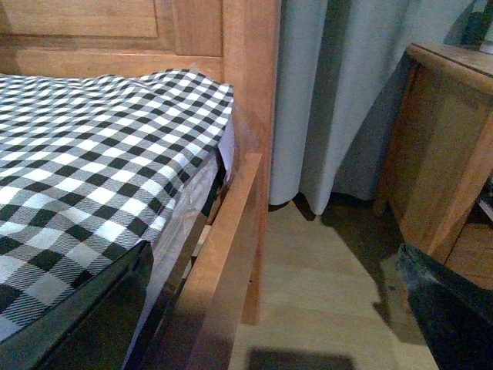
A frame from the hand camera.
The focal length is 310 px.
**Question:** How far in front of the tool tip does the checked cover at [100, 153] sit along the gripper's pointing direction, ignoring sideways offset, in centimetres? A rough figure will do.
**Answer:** 12 centimetres.

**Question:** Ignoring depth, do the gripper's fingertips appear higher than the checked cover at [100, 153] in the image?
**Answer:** No.

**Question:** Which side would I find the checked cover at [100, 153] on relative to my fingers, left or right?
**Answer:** Left.

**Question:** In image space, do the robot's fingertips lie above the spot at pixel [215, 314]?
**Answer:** Yes.

